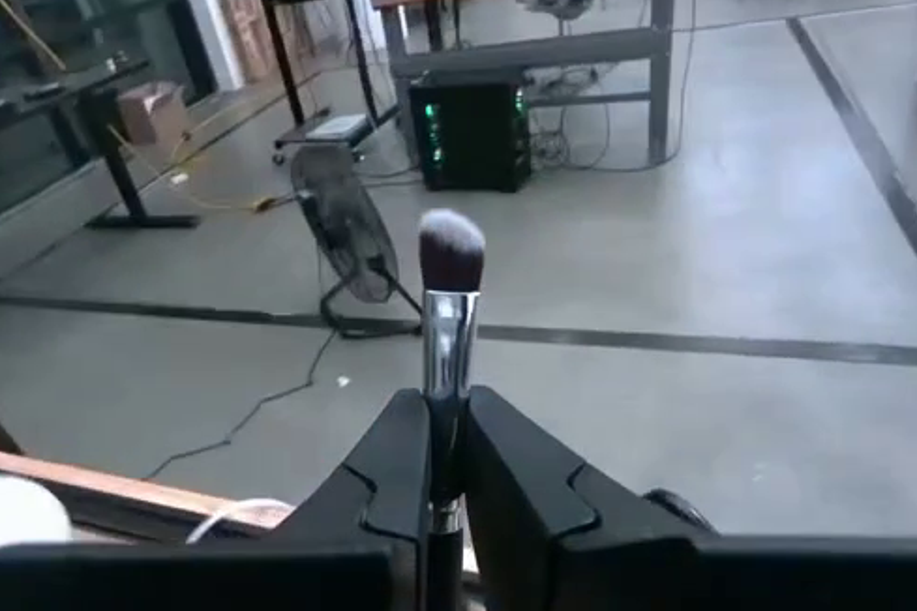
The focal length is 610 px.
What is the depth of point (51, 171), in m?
3.605
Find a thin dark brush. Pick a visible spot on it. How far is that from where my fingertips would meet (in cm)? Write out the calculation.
Where the fingertips would meet: at (452, 408), depth ≈ 10.9 cm
Thin dark brush: at (449, 233), depth ≈ 9.9 cm
Forward = object depth - fingertip depth = 9.9 - 10.9 = -1.0 cm
Right of the fingertips ≈ -0.1 cm
Down from the fingertips ≈ -3.0 cm
Total distance = √(forward² + right² + down²) = √((-1.0)² + (-0.1)² + (-3.0)²) = 3.2 cm
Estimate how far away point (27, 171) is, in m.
3.466
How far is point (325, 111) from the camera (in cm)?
363.6
